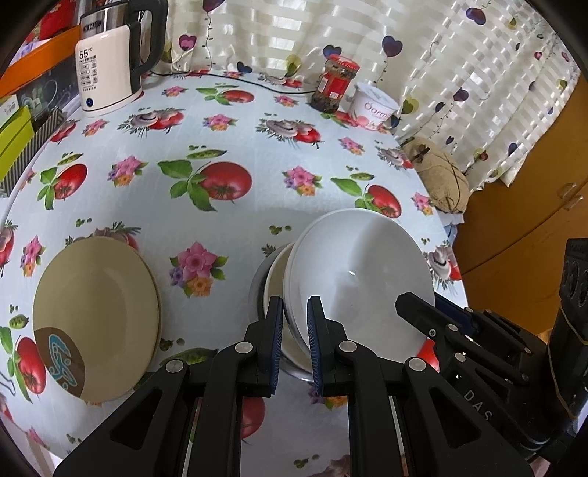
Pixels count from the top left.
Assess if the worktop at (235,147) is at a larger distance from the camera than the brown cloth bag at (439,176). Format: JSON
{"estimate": false}
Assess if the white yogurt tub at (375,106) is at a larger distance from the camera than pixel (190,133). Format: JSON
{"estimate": true}
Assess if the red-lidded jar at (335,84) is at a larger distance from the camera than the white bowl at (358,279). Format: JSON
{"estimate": true}
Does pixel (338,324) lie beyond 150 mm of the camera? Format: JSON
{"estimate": false}
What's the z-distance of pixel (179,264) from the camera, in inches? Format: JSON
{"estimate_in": 8.0}
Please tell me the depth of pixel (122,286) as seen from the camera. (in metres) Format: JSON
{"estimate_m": 0.154}
